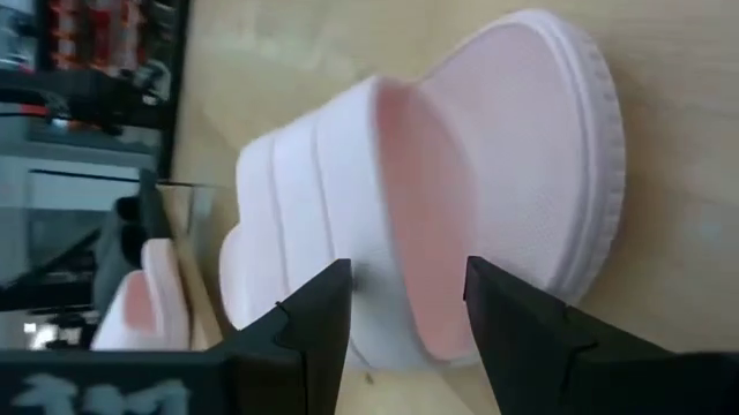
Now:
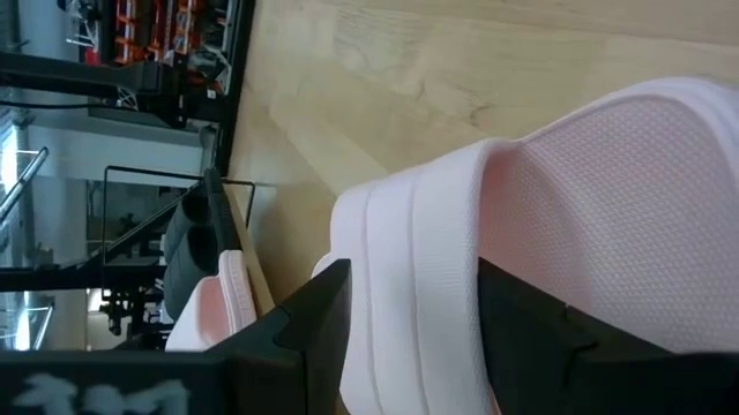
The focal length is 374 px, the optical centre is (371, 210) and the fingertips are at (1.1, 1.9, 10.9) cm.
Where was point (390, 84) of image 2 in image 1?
[299, 64]
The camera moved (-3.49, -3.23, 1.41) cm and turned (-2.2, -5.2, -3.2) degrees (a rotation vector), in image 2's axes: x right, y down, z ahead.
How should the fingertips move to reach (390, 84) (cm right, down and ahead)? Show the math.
In image 1: (299, 64)
Lens distortion: small
With the camera's turn undone = (299, 64) rotated by (2.2, 5.2, 3.2) degrees = (341, 46)
Parallax in x = 341 − 390 = -49 px
Pixels from centre = 341 − 371 = -30 px
Depth = (focal length × move right − pixels from centre × move ahead) ÷ parallax = (374 × (-3.49) − (-30) × 1.41) ÷ (-49) = (-1305.26 − (-42.3)) ÷ (-49) = -1262.96 ÷ (-49) = 25.8 cm
Right of the camera = (x − centre x) × depth ÷ focal length = (390 − 371) × 25.8 ÷ 374 = 1.3 cm
Down from the camera = (y − centre y) × depth ÷ focal length = (84 − 210) × 25.8 ÷ 374 = -8.7 cm
From the fingertips = (right, down, depth) − fingertips = (1.3, -8.7, 25.8) − (1.1, 1.9, 10.9) = (0.2, -10.6, 14.9) cm
Between the fingers? no
